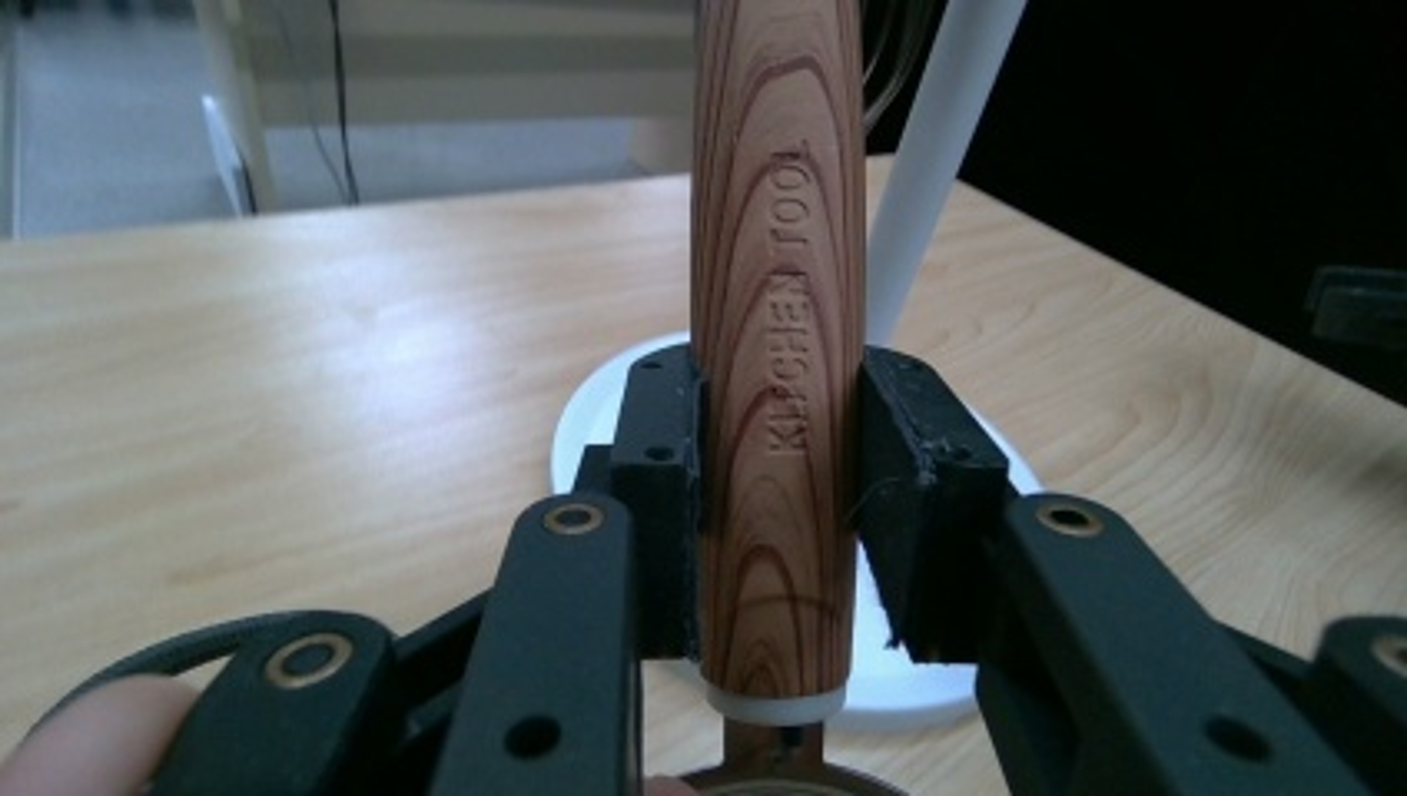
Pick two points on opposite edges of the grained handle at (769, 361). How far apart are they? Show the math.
Physical size ≈ 2.2 cm
Endpoints: (698, 361), (857, 361)
Size in the image = 857 − 698 = 159 px
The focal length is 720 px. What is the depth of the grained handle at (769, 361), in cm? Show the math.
Depth = focal length × physical size / size in the image = 720 × 2.2 / 159 = 10.0 cm
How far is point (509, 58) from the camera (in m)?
1.47
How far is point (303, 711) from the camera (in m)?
0.05
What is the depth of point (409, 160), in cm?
212.3
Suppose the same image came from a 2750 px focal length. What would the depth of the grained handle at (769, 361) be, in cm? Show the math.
Depth = focal length × physical size / size in the image = 2750 × 2.2 / 159 = 38.1 cm
